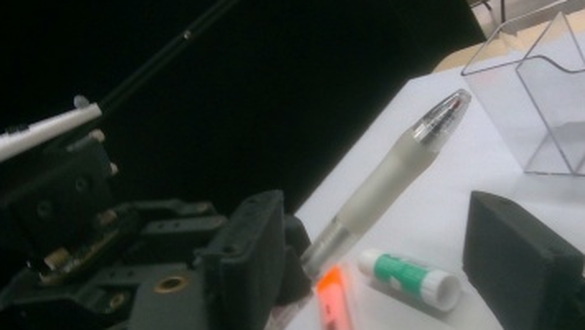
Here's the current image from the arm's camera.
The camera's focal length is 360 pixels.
<question>What's the grasp width for the glue stick at pixel <414, 278>? In cm, please.</question>
<answer>2.3 centimetres</answer>
<question>Judging by the image, how wide do you think the frosted pen at pixel <414, 152> is? In cm, please.</question>
<answer>1.0 centimetres</answer>
<question>Now determine: the organizer or the orange highlighter, which is farther from the camera?</question>
<answer>the orange highlighter</answer>
<question>length the frosted pen at pixel <414, 152> please
In cm, please.</question>
<answer>8.0 centimetres</answer>
<question>The frosted pen at pixel <414, 152> or the glue stick at pixel <414, 278>, farther from camera?</question>
<answer>the glue stick</answer>
